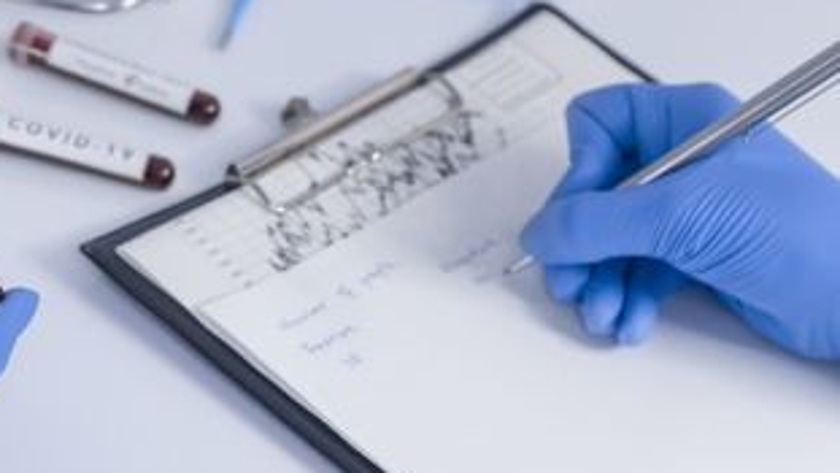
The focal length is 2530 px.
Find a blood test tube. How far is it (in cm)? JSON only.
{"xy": [58, 144], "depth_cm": 96.3}
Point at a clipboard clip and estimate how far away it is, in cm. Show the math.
Pixel: (333, 122)
Endpoints: (236, 185), (449, 82)
Apparent size = sqrt((449 - 236)^2 + (185 - 82)^2) = 237 px
Real size ≈ 9.2 cm
Distance = focal length * real size / apparent size = 2530 * 9.2 / 237 = 98.2 cm
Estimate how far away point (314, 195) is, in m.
0.971
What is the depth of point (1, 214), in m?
0.953
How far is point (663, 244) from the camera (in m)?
0.924
